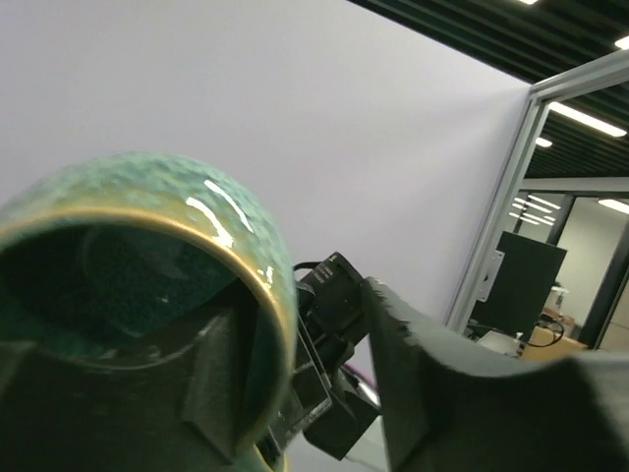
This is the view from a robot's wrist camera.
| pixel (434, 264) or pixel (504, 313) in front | Pixel (434, 264) |
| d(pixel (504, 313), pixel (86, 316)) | 88.8 cm |
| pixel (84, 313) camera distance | 14.1 cm |
